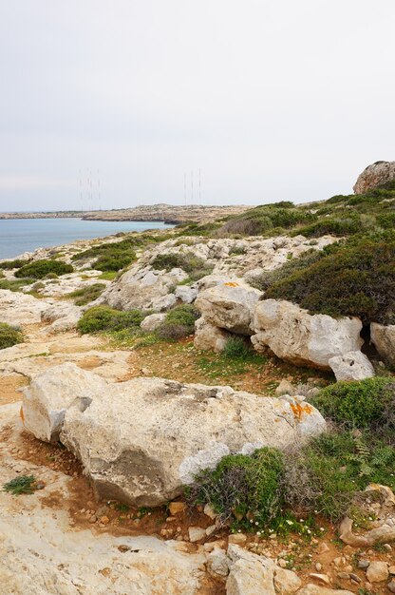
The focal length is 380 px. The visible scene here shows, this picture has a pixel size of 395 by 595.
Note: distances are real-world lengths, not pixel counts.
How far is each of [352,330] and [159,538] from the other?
18.3 ft

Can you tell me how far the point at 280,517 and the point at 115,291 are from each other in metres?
16.7

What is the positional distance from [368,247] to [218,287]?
411 cm

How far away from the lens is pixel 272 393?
25.2 feet

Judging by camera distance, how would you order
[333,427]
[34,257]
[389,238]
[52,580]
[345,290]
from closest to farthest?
[52,580], [333,427], [345,290], [389,238], [34,257]

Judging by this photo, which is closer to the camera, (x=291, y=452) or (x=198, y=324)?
(x=291, y=452)

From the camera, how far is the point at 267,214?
31.5 metres

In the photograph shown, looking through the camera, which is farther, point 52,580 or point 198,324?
point 198,324

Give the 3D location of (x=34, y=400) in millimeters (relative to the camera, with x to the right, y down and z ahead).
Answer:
(-2622, 1659, 6145)

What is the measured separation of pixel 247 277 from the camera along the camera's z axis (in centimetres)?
1270

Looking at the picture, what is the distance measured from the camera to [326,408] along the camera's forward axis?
5.97 metres

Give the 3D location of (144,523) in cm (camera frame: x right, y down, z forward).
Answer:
(-60, 259, 438)

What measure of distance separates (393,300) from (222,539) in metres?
5.96

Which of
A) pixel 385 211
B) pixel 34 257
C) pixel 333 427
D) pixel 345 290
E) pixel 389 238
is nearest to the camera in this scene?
pixel 333 427

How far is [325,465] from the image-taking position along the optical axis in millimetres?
4691

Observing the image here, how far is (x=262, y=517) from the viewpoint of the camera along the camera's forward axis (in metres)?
4.09

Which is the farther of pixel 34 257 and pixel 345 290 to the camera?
pixel 34 257

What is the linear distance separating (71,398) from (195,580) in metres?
3.39

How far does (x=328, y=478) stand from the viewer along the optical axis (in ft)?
14.6

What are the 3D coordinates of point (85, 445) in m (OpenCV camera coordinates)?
(-1.45, 1.92, 4.96)

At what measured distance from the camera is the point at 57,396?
6.05 m

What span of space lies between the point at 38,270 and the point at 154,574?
102ft

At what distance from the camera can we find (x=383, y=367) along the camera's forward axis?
7422 mm
